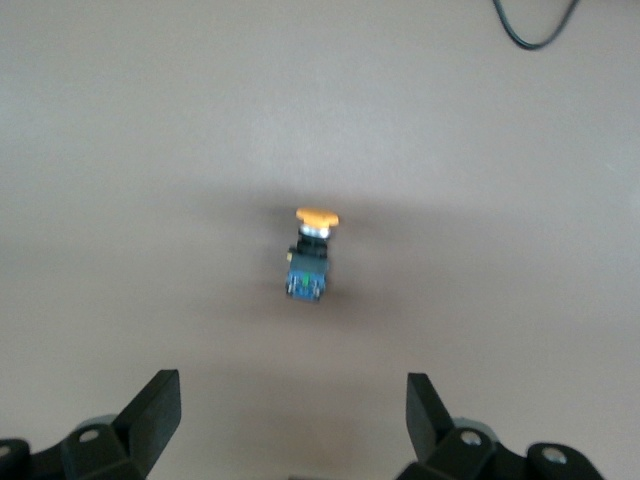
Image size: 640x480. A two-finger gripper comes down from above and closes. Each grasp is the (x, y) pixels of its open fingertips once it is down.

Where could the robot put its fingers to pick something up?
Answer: [[279, 245], [340, 257]]

